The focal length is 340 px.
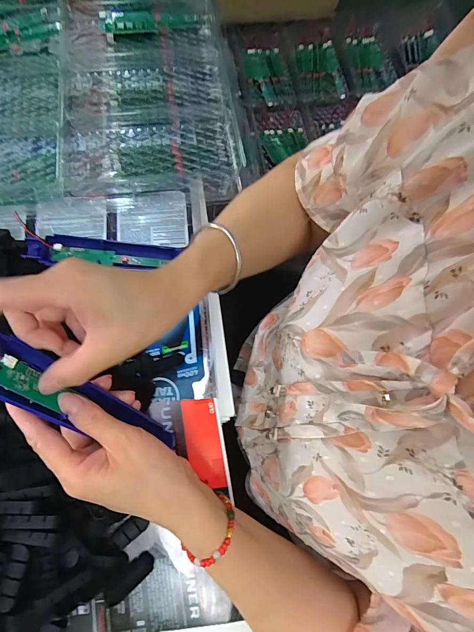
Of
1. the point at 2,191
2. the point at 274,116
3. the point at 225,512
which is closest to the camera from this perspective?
the point at 225,512

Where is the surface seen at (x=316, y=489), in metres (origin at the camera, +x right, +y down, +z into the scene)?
(0.049, 0.118, 0.227)

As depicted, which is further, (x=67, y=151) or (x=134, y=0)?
(x=134, y=0)

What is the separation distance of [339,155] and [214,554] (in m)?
0.311

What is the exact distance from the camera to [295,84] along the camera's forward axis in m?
0.723

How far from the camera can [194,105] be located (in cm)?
45.5

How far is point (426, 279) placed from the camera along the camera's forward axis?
20.5 centimetres

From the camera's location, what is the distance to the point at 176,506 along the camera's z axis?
0.683 feet

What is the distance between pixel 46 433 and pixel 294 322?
195 millimetres

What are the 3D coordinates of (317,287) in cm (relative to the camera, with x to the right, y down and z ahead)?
(5.4, -1.7, 26.4)

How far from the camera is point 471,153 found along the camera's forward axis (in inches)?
8.12

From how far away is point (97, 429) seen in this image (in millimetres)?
210

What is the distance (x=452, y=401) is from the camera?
173 mm

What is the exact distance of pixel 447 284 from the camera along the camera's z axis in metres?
0.196

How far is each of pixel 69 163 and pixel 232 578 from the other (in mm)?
468

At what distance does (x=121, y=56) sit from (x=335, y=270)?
44.1 cm

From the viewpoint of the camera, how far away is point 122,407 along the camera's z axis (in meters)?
0.246

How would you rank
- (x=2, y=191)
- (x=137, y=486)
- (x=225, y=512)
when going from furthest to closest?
(x=2, y=191) → (x=225, y=512) → (x=137, y=486)

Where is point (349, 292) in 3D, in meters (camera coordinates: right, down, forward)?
(0.069, -0.013, 0.241)

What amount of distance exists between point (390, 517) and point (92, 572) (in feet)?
0.763

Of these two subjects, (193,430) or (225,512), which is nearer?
(225,512)

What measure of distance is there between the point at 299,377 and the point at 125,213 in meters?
0.275

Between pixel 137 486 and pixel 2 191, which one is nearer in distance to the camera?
pixel 137 486
